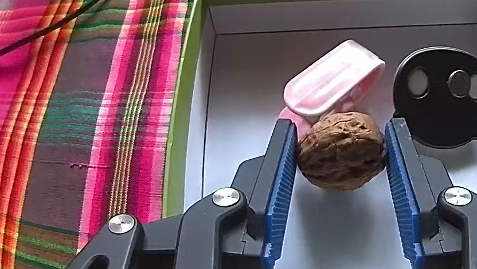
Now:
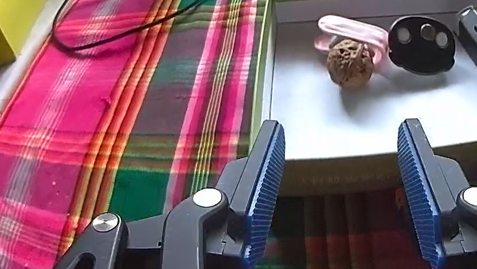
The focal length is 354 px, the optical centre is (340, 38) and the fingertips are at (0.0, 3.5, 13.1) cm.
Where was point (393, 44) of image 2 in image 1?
[400, 98]
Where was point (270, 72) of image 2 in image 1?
[201, 126]
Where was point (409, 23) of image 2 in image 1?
[426, 61]
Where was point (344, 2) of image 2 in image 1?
[319, 7]
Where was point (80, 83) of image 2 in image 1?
out of view
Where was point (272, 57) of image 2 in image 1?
[203, 99]
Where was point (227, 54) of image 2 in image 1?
[140, 90]
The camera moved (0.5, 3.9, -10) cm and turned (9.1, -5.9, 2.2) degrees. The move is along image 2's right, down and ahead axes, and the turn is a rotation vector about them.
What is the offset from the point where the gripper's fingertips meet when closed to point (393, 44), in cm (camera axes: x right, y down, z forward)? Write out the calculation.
Same point in image 1: (400, 98)
Lens distortion: small
With the camera's turn undone = (400, 98) rotated by (-9.1, 5.9, -2.2) degrees = (445, 157)
Shift in y = 157 − 44 = 113 px
Pixels from centre = 157 − 38 = 119 px
Depth = (focal length × move down − pixels from centre × move ahead) / shift = (354 × 3.9 − 119 × (-10)) / 113 = (1380.6 − (-1190)) / 113 = 2570.6 / 113 = 22.7 cm
Right of the camera = (x − centre x) × depth / focal length = (393 − 340) × 22.7 / 354 = 3.4 cm
Down from the camera = (y − centre y) × depth / focal length = (44 − 38) × 22.7 / 354 = 0.4 cm
From the fingertips = (right, down, depth) − fingertips = (3.4, 0.4, 22.7) − (0.0, 3.5, 13.1) = (3.4, -3.1, 9.6) cm
Would the fingertips close on that exact spot? no
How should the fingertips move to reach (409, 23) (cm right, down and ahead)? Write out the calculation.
Same point in image 1: (426, 61)
Lens distortion: small
With the camera's turn undone = (426, 61) rotated by (-9.1, 5.9, -2.2) degrees = (470, 116)
Shift in y = 116 − 23 = 93 px
Pixels from centre = 116 − 38 = 78 px
Depth = (focal length × move down − pixels from centre × move ahead) / shift = (354 × 3.9 − 78 × (-10)) / 93 = (1380.6 − (-780)) / 93 = 2160.6 / 93 = 23.2 cm
Right of the camera = (x − centre x) × depth / focal length = (409 − 340) × 23.2 / 354 = 4.5 cm
Down from the camera = (y − centre y) × depth / focal length = (23 − 38) × 23.2 / 354 = -1.0 cm
From the fingertips = (right, down, depth) − fingertips = (4.5, -1.0, 23.2) − (0.0, 3.5, 13.1) = (4.5, -4.5, 10.1) cm
Would the fingertips close on that exact spot? no
